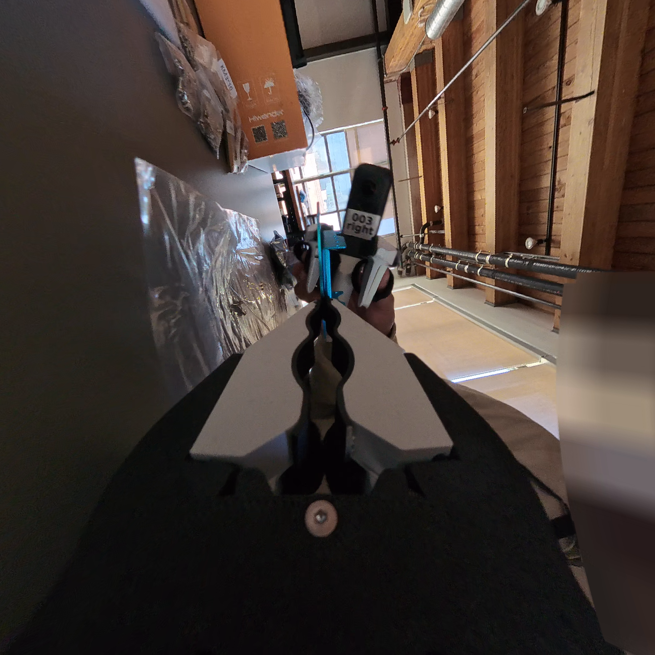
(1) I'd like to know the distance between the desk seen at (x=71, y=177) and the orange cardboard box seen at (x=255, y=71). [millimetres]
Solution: About 322 millimetres.
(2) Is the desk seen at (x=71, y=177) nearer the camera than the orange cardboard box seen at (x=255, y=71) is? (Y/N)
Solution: Y.
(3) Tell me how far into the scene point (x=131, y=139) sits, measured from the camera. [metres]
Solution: Around 0.124 metres.
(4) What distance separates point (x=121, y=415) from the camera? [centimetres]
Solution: The depth is 8.7 centimetres.
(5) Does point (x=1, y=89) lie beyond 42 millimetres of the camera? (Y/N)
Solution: Y.
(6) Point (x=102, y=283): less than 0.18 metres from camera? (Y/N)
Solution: Y.
